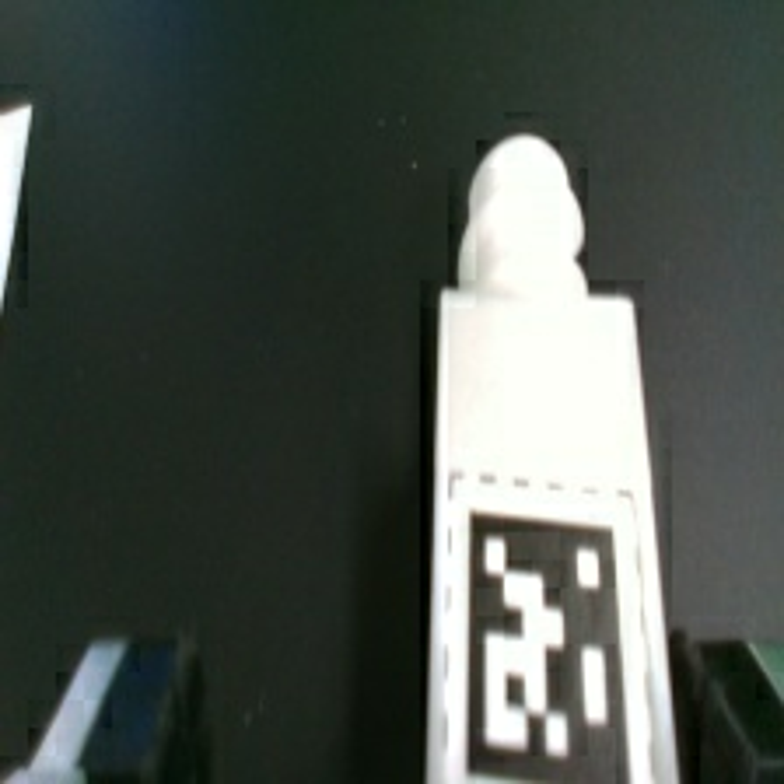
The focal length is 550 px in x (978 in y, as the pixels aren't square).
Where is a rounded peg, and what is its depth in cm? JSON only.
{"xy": [526, 218], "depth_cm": 9.8}
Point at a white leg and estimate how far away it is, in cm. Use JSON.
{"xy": [544, 491], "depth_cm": 7.8}
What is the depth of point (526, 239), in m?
0.096
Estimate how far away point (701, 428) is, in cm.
11.3
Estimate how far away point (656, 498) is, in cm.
10.9
